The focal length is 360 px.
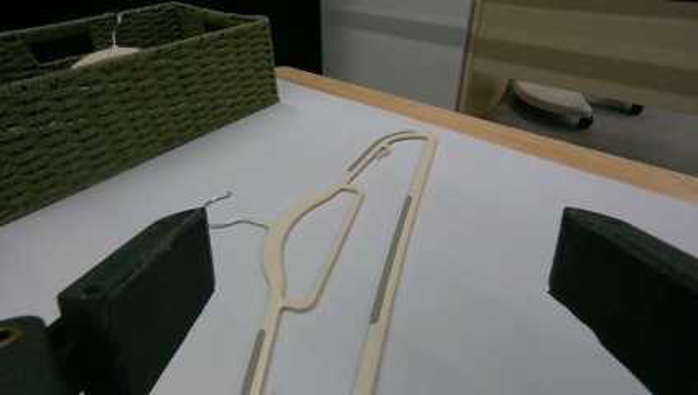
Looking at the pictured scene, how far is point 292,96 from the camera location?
57.7 centimetres

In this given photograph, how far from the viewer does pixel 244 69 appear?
491 mm

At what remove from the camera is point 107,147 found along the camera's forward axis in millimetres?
394

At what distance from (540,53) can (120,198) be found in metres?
1.412

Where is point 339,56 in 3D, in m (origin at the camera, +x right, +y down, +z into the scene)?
(-0.040, -0.679, 1.728)

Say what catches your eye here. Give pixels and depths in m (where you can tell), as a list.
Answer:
- hanger (395, 214)
- basket (124, 99): 0.389 m

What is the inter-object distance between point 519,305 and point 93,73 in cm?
44.6

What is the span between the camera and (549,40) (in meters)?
1.252

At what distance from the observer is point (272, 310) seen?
262mm

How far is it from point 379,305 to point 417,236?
82mm

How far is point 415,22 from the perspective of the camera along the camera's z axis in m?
1.454

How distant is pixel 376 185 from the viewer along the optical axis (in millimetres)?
381

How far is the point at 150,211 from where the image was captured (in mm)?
360

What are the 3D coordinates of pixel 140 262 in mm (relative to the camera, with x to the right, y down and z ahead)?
(-38, 12, 66)

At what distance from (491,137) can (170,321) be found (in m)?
0.489

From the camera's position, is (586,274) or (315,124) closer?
(586,274)

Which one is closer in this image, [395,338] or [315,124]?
[395,338]

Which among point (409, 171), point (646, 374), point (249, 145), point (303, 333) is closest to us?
point (646, 374)
